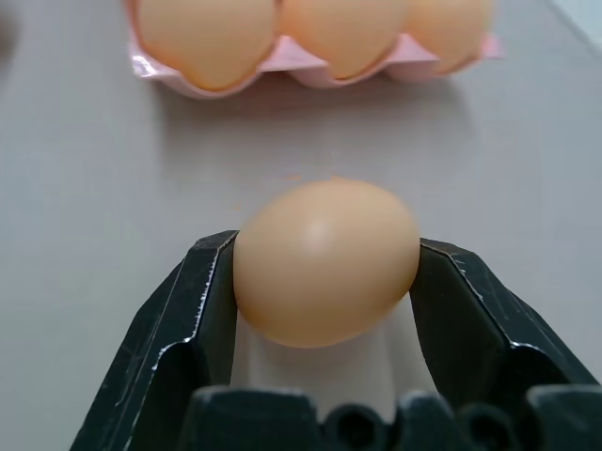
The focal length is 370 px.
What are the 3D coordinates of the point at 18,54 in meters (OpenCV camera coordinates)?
(-0.096, -0.059, 0.127)

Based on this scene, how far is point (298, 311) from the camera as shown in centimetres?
7.9

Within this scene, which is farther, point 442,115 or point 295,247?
point 442,115

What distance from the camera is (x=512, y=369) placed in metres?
0.061

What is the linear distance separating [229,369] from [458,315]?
0.155 feet

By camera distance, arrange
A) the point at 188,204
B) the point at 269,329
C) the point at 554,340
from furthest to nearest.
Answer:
the point at 188,204
the point at 269,329
the point at 554,340

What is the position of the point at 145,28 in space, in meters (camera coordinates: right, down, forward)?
(-0.043, -0.055, 0.104)

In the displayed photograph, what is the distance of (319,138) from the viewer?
0.138 m

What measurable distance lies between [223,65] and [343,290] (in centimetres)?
7.2

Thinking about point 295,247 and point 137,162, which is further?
point 137,162

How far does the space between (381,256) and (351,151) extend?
0.219 ft

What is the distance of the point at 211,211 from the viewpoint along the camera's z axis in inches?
4.61

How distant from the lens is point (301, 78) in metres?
0.131

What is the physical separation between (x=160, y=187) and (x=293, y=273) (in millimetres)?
61

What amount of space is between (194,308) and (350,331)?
37 mm

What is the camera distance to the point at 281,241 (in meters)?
0.081

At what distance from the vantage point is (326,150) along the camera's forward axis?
0.137 metres

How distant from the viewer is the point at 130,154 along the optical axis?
0.393 ft

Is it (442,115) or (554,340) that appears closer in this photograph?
(554,340)

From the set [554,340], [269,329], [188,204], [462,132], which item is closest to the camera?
[554,340]

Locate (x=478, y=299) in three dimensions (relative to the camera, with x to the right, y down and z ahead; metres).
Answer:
(0.033, 0.014, 0.066)

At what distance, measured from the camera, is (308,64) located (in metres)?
0.117
